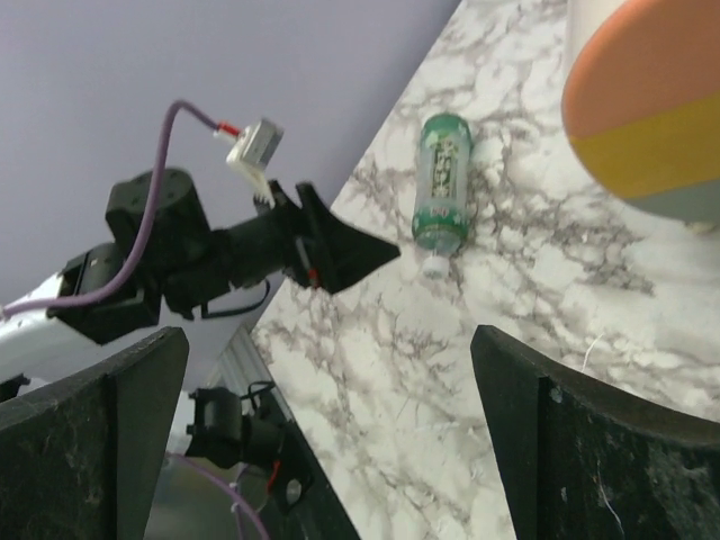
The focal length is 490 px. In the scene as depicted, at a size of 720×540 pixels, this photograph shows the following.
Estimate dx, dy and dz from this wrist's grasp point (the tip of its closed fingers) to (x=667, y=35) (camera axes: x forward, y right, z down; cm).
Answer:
(9.4, 16.2, -13.5)

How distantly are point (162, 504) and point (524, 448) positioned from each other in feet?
3.150

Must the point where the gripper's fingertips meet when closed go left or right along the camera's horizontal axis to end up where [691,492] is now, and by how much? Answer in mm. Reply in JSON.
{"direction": "right", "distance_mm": 49}

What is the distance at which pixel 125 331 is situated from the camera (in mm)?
419

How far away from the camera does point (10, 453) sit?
6.9 centimetres

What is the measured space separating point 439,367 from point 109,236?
547 mm

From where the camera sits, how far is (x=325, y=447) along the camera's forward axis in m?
0.632

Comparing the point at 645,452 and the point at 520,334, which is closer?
the point at 645,452

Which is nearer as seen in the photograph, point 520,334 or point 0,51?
point 520,334

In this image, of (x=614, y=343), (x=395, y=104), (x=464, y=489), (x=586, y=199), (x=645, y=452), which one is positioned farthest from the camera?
(x=395, y=104)

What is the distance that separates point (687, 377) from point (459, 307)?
23.7 cm

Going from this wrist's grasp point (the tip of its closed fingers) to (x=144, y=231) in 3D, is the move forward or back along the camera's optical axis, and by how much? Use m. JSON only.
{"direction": "forward", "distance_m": 0.215}

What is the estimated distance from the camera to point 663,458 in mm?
61

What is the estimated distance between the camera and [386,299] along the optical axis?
26.01 inches

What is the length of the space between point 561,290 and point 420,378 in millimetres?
186

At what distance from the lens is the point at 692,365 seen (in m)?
0.375

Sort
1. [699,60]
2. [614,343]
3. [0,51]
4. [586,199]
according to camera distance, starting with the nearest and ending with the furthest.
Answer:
[699,60] < [614,343] < [586,199] < [0,51]

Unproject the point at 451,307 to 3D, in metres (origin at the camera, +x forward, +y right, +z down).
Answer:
(0.572, 0.106, 0.044)

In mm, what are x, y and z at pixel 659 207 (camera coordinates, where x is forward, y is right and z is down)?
(368, 224, -47)

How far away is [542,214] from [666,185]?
0.633ft

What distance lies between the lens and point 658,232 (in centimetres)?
43.3

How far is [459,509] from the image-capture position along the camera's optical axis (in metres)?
0.464

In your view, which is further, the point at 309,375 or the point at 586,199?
the point at 309,375

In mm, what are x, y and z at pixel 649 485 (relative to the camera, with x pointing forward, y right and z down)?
(64, 38, 28)

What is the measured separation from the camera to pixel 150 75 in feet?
2.286

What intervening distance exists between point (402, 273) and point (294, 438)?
10.79 inches

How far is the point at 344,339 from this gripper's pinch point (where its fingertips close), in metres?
0.550
